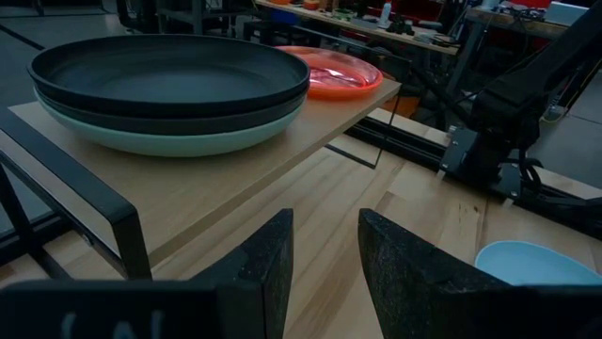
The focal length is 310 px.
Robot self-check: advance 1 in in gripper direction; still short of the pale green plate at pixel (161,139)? yes
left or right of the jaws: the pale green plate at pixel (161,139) left
